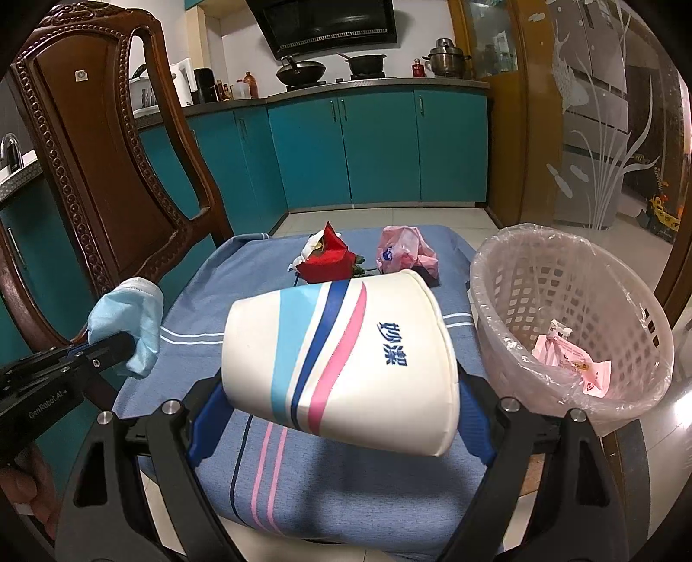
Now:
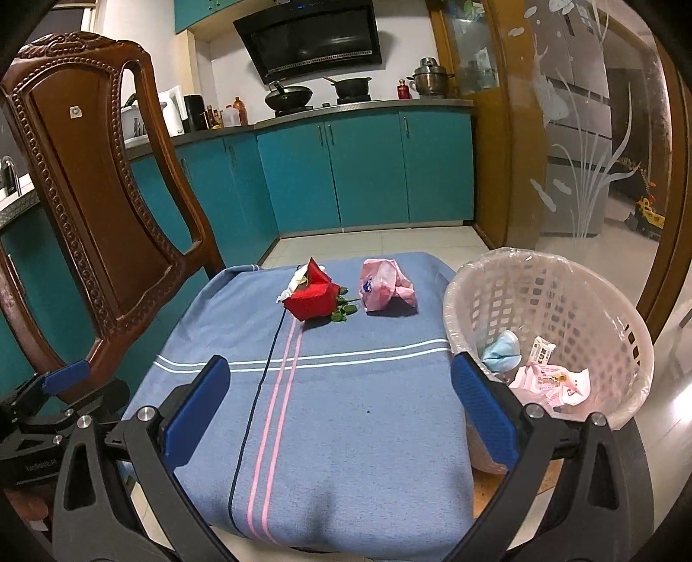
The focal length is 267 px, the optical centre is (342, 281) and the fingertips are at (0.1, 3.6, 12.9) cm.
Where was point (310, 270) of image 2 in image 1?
[326, 235]
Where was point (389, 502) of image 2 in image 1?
[412, 492]
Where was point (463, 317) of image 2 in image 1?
[490, 290]
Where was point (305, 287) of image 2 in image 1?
[321, 253]
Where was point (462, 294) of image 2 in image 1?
[488, 266]
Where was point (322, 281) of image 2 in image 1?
[339, 247]
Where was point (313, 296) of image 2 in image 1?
[329, 263]
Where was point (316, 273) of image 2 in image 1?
[333, 239]
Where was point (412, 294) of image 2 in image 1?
[435, 264]
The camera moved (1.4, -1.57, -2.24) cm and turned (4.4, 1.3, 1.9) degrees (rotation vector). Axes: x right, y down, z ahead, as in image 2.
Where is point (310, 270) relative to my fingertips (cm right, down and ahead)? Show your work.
In image 1: (326, 235)
Lens distortion: small
Without the rotation = (326, 235) rotated by (-4.4, -1.3, -1.9) degrees = (319, 256)
Shift in y = 256 - 270 = -14 px
Pixels from centre = 256 - 281 = -25 px
Depth = (focal length * move down - pixels from centre * move ahead) / shift = (267 * (-1.57) - (-25) * (-2.24)) / (-14) = (-419.19 - 56) / (-14) = -475.19 / (-14) = 33.9 cm
Right of the camera = (x - centre x) * depth / focal length = (310 - 342) * 33.9 / 267 = -4.1 cm
Down from the camera = (y - centre y) * depth / focal length = (270 - 281) * 33.9 / 267 = -1.4 cm
Offset = (right, down, depth) - fingertips = (-4.1, -1.4, 33.9) - (0.1, 3.6, 12.9) = (-4.2, -5.0, 21.0) cm
Would closing now pinch that exact spot? no
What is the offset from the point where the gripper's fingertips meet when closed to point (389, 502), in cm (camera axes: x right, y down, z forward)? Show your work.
In image 1: (412, 492)
Lens distortion: too large to triangulate
Depth by eye ≈ 14.8 cm
Right of the camera ≈ 3.6 cm
Down from the camera ≈ 16.9 cm
Offset = (right, down, depth) - fingertips = (3.6, 16.9, 14.8) - (0.1, 3.6, 12.9) = (3.5, 13.3, 1.9) cm
Would closing now pinch that exact spot? no
